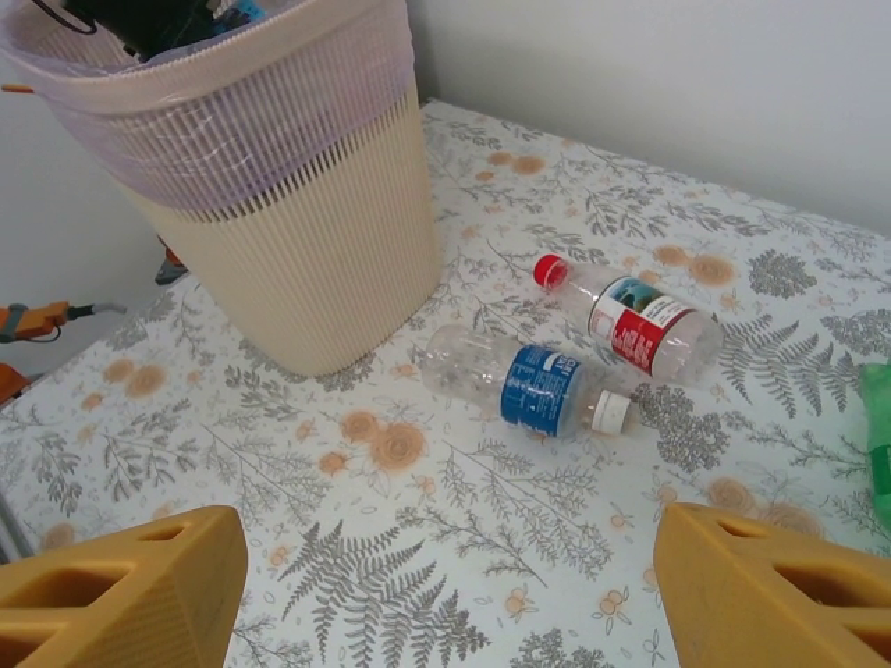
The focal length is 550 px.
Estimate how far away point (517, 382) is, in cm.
41.0
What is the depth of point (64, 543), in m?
0.450
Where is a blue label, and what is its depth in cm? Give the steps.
Position in the image: (539, 376)
Opposite edges: (524, 426), (550, 351)
Apparent size = √((550 − 524)² + (426 − 351)²) = 79 px
True size ≈ 6.0 cm
Distance from the camera = focal length × true size / apparent size = 550 × 6.0 / 79 = 41.8 cm
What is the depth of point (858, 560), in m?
0.070
